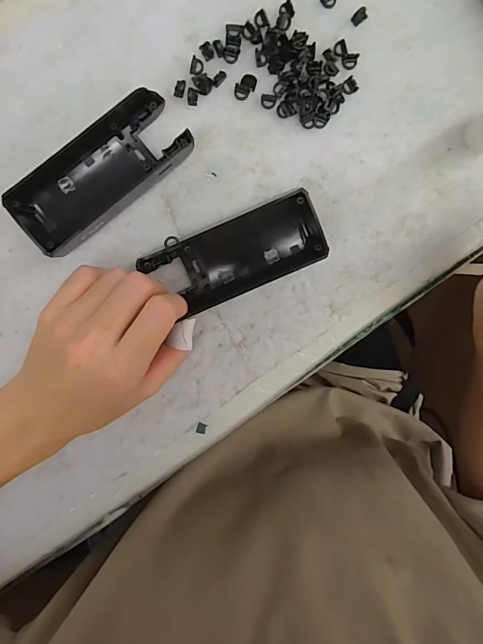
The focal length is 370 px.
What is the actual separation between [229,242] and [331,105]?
0.11 meters

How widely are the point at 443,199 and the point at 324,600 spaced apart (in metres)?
0.24

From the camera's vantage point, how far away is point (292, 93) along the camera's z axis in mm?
214

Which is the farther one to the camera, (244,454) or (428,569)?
(244,454)

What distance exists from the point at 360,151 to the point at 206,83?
4.31 inches

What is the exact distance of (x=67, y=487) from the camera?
0.852 ft

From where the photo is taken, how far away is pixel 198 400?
0.25m

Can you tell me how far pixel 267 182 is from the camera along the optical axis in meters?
0.23

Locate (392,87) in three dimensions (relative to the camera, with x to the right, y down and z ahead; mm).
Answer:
(101, -158, 225)

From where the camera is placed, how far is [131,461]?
25.8cm

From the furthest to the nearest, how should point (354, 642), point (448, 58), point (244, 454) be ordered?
point (244, 454)
point (448, 58)
point (354, 642)

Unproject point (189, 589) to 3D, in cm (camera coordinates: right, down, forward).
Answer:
(-2.9, 13.9, 22.9)

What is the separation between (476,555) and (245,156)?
0.972 ft

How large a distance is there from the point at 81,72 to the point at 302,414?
339mm

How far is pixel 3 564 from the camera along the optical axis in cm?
26.5

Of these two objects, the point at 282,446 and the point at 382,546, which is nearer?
the point at 382,546

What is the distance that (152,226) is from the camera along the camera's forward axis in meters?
0.23

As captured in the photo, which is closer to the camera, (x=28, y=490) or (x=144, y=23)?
(x=144, y=23)

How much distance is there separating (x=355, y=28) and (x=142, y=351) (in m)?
0.24

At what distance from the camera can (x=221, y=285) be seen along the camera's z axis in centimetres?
23.8

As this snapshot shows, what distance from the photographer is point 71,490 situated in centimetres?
26.0

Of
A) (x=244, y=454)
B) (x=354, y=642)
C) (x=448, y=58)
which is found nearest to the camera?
(x=354, y=642)

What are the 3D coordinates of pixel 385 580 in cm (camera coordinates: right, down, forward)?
(7.4, 12.8, 22.2)
